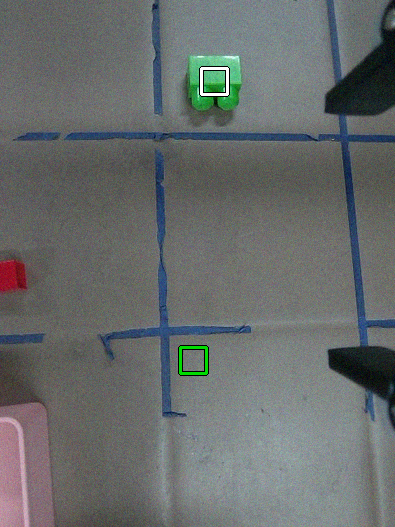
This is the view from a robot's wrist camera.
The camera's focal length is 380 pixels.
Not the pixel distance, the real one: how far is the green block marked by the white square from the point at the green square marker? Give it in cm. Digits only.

32.8

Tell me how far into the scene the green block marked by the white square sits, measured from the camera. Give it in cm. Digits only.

45.4

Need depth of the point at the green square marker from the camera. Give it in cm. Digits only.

44.0

